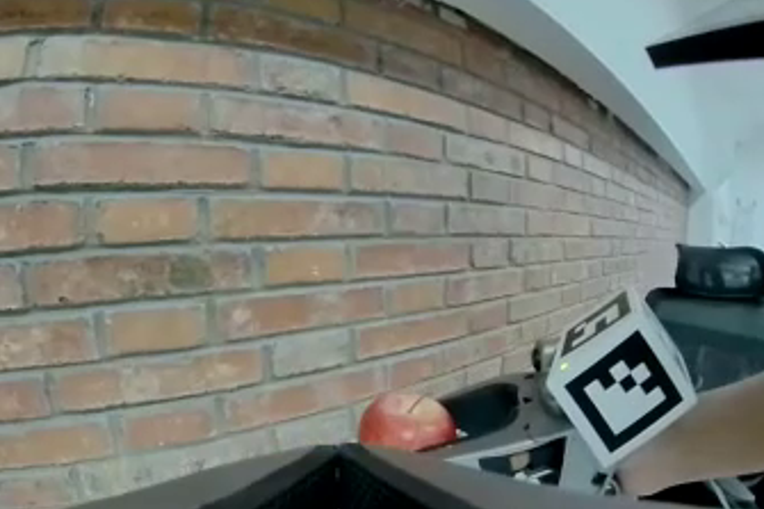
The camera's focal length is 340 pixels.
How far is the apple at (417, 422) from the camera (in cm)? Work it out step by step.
True span ~ 7.3 cm
Opposite edges: (359, 422), (454, 422)
Span in pixels = 454 - 359 = 95 px
Depth = focal length * true span / span in pixels = 340 * 7.3 / 95 = 26.1 cm
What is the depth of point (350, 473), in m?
0.095
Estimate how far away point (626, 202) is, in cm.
98.7
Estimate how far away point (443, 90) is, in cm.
49.8
